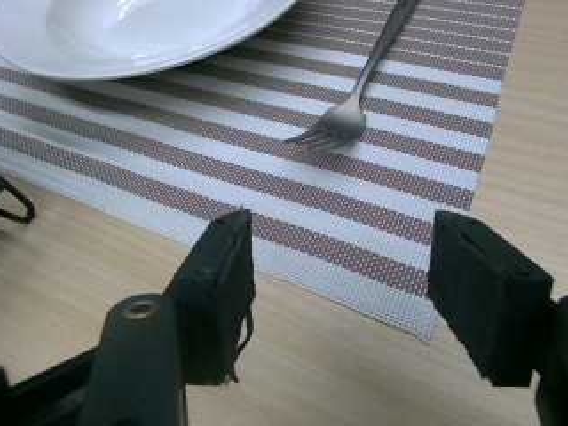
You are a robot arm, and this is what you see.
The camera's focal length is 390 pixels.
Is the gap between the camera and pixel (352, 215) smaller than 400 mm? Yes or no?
Yes

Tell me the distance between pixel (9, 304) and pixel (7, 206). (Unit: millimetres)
57

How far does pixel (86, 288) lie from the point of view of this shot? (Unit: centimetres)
17.2

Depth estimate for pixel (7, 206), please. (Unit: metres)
0.204

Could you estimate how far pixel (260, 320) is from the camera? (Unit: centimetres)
15.2

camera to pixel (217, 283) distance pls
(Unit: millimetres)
71

